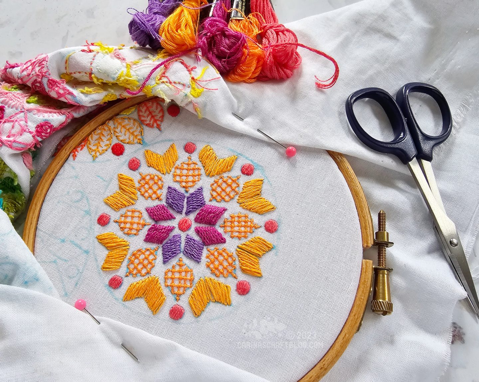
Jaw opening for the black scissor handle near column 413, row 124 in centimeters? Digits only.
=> 1.9
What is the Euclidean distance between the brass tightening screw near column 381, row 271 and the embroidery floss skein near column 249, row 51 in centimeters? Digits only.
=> 10.6
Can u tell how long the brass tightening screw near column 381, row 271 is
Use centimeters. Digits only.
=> 4.3
